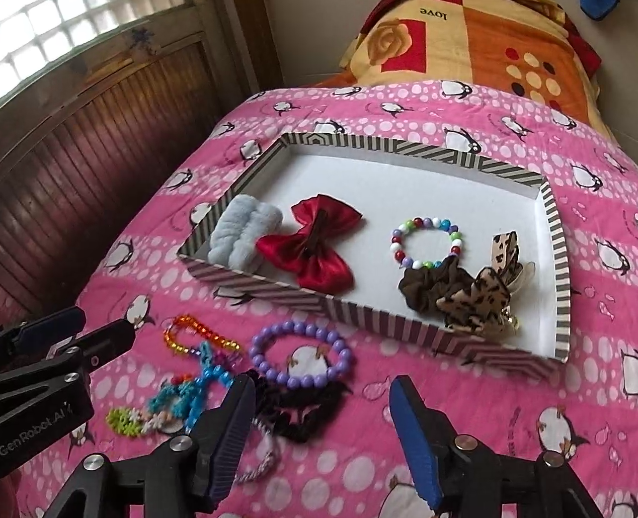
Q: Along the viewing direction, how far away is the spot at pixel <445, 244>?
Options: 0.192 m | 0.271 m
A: 0.271 m
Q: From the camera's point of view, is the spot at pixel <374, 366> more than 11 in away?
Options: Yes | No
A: No
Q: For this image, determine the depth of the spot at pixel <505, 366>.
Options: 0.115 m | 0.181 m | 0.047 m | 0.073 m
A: 0.181 m
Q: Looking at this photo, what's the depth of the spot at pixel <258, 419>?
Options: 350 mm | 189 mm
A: 189 mm
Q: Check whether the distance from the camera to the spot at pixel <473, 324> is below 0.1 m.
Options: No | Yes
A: No
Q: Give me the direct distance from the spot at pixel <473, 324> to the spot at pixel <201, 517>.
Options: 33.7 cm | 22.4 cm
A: 22.4 cm
